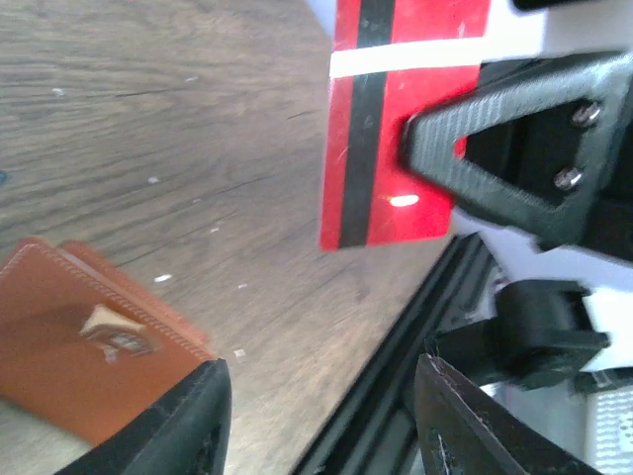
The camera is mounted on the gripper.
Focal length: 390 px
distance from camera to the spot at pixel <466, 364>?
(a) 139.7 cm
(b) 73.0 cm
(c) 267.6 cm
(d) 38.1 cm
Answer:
d
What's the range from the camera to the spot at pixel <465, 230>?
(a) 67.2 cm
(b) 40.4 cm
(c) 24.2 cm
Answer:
a
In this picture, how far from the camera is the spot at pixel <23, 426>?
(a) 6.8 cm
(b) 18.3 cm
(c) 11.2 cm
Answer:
b
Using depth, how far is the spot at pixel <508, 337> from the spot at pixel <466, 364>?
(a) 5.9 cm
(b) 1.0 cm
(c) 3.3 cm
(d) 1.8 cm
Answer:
a
